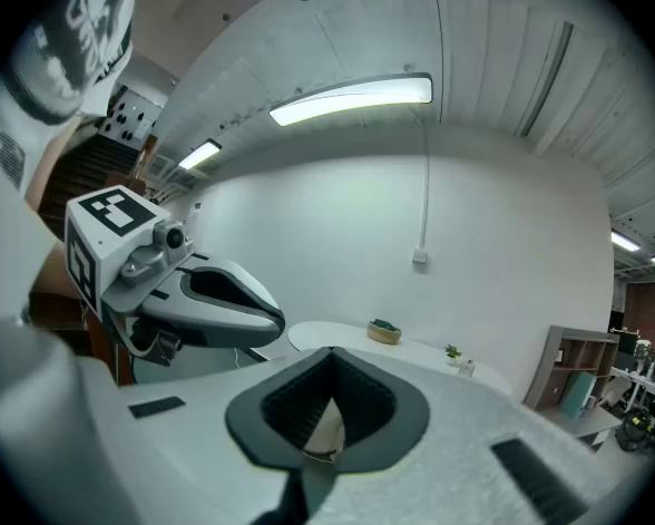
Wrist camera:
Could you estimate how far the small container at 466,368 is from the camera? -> The distance from the camera to the small container at 466,368 is 55.6 cm.
